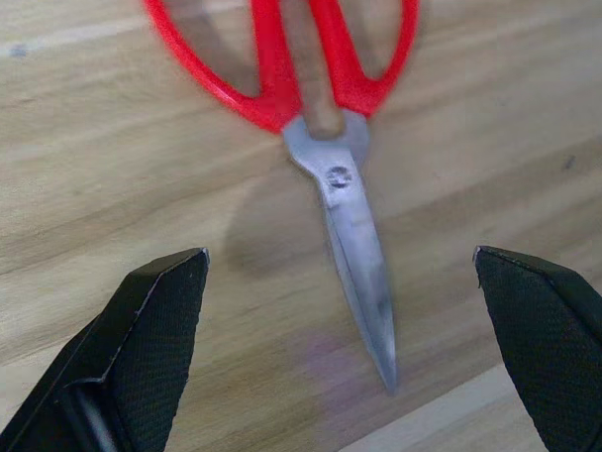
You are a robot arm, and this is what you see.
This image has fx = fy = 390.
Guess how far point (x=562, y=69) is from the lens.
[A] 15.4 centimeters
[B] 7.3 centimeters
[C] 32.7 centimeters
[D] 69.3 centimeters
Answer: [A] 15.4 centimeters
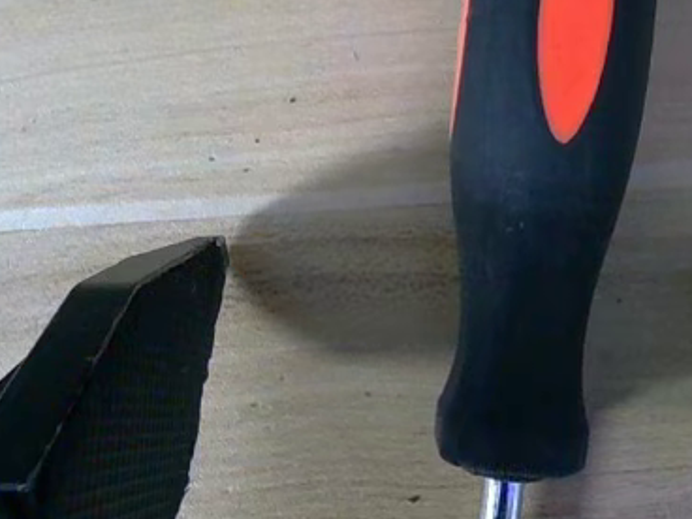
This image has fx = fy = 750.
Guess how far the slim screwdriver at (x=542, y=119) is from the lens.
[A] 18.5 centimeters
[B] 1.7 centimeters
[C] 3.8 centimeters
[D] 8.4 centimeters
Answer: [D] 8.4 centimeters
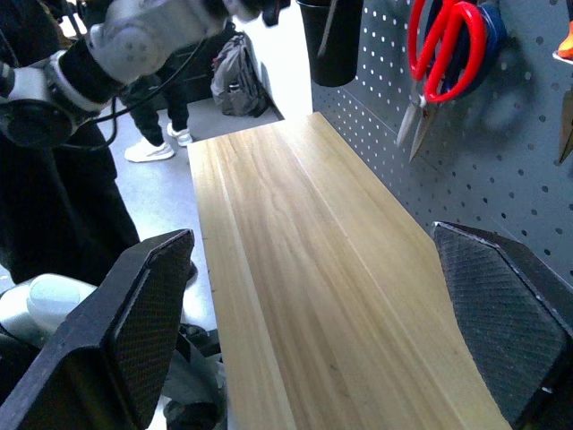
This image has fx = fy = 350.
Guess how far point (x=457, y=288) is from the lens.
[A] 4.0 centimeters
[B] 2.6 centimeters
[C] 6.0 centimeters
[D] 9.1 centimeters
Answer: [D] 9.1 centimeters
